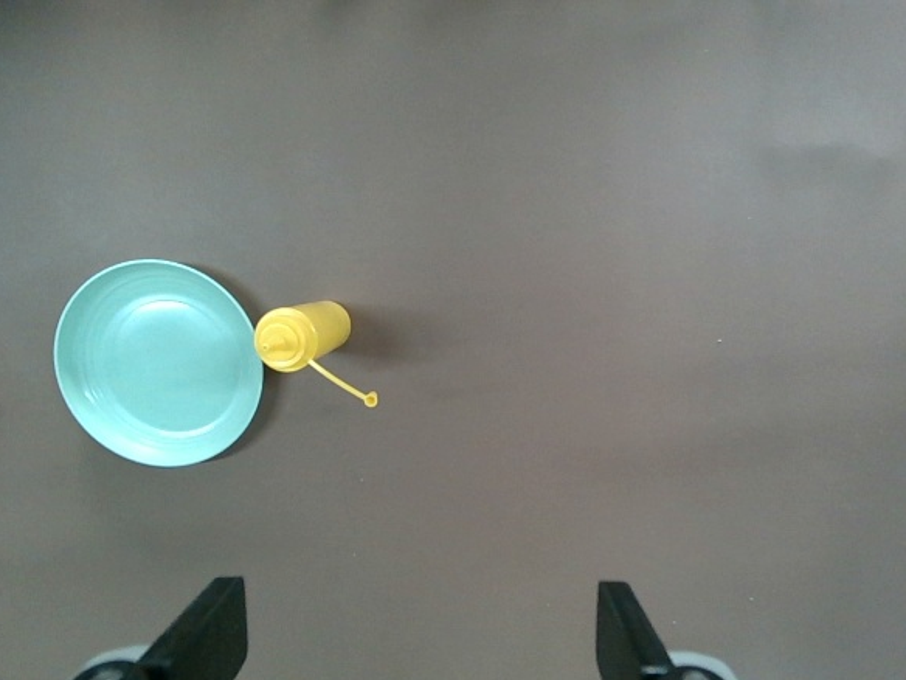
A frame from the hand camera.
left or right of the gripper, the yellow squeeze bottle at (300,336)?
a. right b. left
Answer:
b
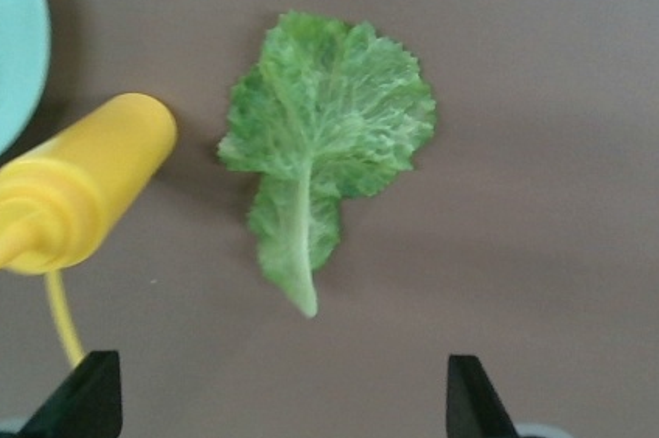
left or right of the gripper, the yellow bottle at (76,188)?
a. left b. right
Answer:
a
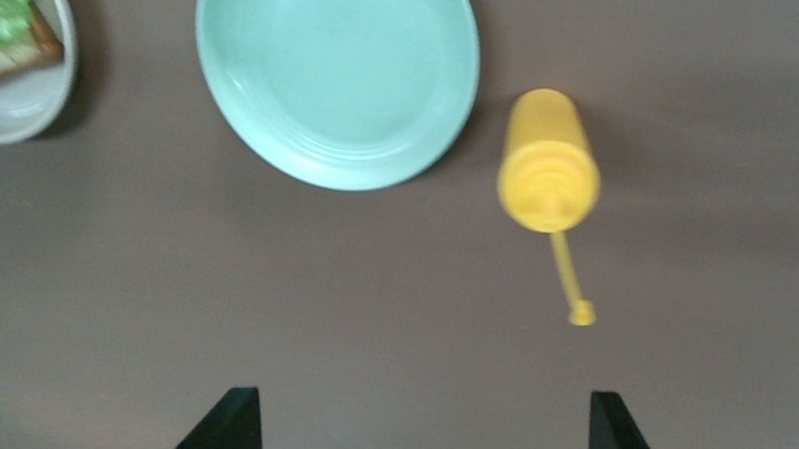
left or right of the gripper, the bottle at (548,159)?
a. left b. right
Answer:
b
